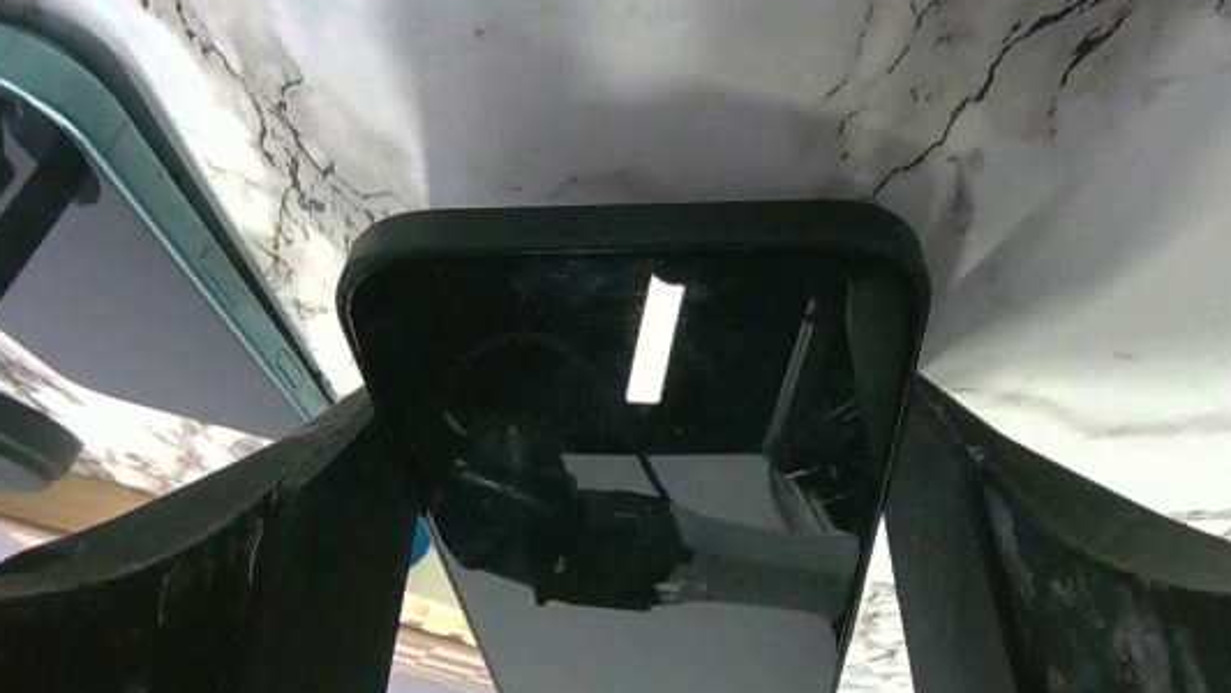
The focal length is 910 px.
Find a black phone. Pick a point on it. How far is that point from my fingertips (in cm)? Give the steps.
Where the fingertips would meet: pixel (657, 384), depth: about 14.9 cm
Black phone: pixel (638, 403), depth: about 11.7 cm
Forward = object depth - fingertip depth = 11.7 - 14.9 = -3.2 cm
Right of the fingertips: about -0.1 cm
Down from the fingertips: about -0.2 cm
Total distance = sqrt(forward^2 + right^2 + down^2) = sqrt((-3.2)^2 + (-0.1)^2 + (-0.2)^2) = 3.2 cm
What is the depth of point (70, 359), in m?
0.21
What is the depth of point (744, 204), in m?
0.11
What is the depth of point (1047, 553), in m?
0.07
